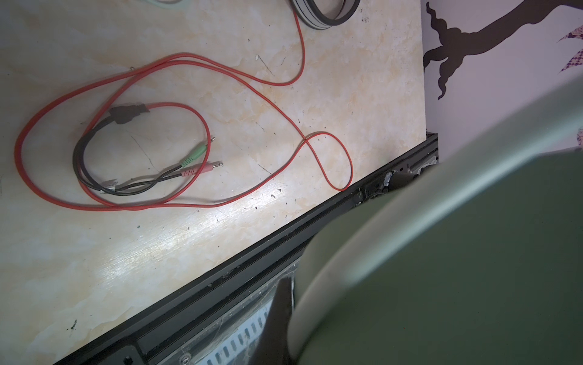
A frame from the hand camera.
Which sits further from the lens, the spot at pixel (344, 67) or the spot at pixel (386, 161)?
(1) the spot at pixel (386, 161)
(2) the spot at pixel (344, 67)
1
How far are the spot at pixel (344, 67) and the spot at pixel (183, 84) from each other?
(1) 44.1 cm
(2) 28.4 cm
2
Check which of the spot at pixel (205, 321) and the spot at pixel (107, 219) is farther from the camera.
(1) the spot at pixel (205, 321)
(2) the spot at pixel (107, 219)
1
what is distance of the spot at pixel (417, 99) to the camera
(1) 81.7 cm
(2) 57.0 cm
2
